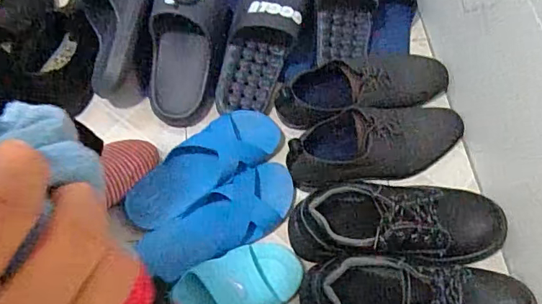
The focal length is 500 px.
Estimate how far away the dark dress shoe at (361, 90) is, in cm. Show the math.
Edge pixels: (274, 105), (447, 69)
True span parallel to the image plane: about 26.8 cm
Span in pixels = sqrt((447 - 274)^2 + (105 - 69)^2) = 177 px
Distance from the camera = focal length * true span / span in pixels = 500 * 26.8 / 177 = 75.7 cm
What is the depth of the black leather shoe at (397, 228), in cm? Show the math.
Edge pixels: (288, 222), (507, 224)
True span parallel to the image plane: about 28.6 cm
Span in pixels = sqrt((507 - 288)^2 + (224 - 222)^2) = 219 px
Distance from the camera = focal length * true span / span in pixels = 500 * 28.6 / 219 = 65.3 cm
